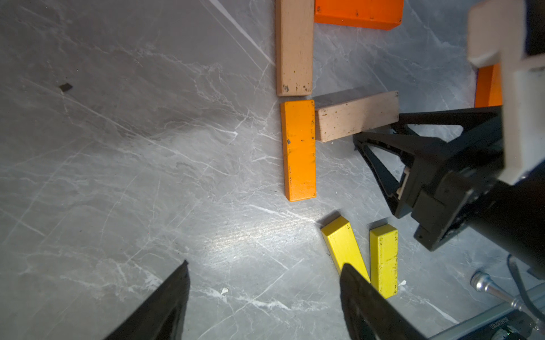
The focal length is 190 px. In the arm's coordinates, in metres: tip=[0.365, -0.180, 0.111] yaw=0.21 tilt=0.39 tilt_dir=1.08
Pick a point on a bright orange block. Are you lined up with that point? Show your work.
Bright orange block: pixel (296, 111)
Going straight down, the gripper lands at: (241, 205)
Offset right in the picture ≈ 0.047 m
Offset up in the picture ≈ 0.083 m
Picture right, in the arm's axes = (cos(yaw), sin(yaw)) = (cos(0.21), sin(0.21)) = (0.978, 0.208)
Picture up, in the arm's axes = (-sin(yaw), cos(yaw)) = (-0.208, 0.978)
Move = offset right × picture right + offset up × picture up = 0.047 × (0.978, 0.208) + 0.083 × (-0.208, 0.978) = (0.029, 0.091) m
Goal = tip + move = (0.365, -0.180) + (0.029, 0.091) = (0.394, -0.089) m
Length of the move = √(0.029² + 0.091²) = 0.096 m
Lined up (within 0.02 m)? 0.096 ≥ 0.02, so no
